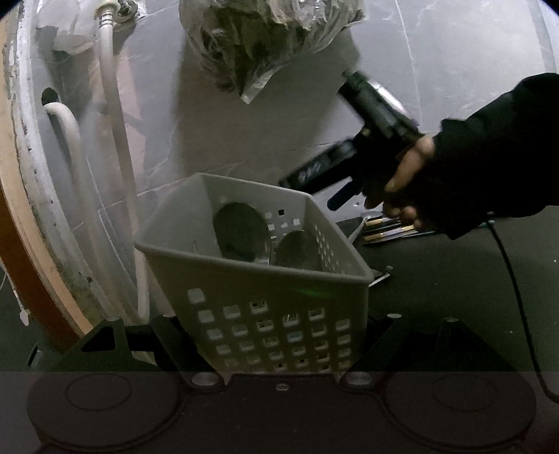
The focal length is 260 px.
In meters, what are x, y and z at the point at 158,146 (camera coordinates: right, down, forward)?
(-0.199, -0.150, 0.366)

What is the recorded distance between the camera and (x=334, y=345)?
0.099m

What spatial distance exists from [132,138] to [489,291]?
1.794 ft

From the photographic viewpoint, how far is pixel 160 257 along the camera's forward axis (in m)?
0.079

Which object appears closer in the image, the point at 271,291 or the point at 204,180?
the point at 271,291

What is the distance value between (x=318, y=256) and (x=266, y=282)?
8.5 centimetres

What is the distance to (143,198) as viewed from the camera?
0.398 m

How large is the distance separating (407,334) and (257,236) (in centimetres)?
12.5

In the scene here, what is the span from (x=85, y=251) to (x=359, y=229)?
17.93 inches

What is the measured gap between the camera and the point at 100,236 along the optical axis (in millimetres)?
220

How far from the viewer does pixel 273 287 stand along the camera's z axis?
0.282 ft

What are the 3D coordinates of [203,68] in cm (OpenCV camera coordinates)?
(-9.8, -21.5, 26.5)

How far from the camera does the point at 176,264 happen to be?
0.265 feet

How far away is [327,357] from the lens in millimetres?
102

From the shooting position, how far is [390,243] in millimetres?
365

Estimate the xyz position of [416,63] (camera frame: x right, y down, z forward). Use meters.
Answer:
(0.248, -0.327, 0.356)

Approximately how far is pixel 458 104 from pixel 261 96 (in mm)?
402

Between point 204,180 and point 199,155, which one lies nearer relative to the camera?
point 204,180

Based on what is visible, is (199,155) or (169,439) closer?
(169,439)

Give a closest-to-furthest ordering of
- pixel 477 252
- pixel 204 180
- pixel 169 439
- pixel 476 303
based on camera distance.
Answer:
pixel 169 439 → pixel 204 180 → pixel 476 303 → pixel 477 252

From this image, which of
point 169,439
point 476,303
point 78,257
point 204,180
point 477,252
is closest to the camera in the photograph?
point 169,439

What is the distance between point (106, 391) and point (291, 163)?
40.6 cm

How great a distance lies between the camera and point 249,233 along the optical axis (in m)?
0.182
